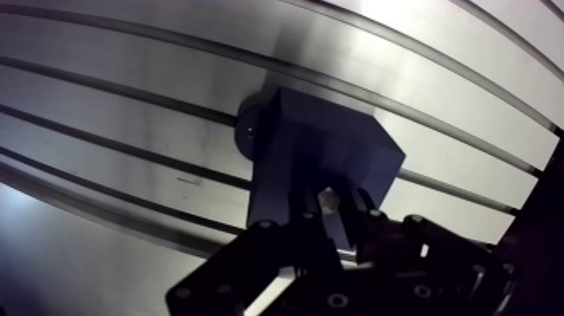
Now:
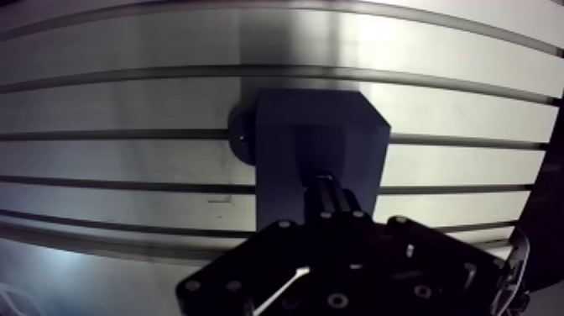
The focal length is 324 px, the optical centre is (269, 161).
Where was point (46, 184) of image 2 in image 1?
[19, 117]
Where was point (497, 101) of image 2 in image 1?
[484, 157]
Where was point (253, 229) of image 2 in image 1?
[215, 218]
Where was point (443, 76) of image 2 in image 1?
[441, 119]
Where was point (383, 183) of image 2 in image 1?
hidden
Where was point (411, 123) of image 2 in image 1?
hidden
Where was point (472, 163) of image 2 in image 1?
[445, 210]
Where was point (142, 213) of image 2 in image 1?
[107, 173]
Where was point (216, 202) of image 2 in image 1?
[184, 182]
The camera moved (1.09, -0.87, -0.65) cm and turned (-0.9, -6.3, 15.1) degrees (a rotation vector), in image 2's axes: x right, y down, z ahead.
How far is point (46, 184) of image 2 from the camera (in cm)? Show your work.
In image 1: (19, 117)
Lens distortion: too large to triangulate
Depth ≈ 27.2 cm
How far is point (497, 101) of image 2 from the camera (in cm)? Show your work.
In image 1: (484, 157)
Lens distortion: too large to triangulate
Depth ≈ 22.8 cm
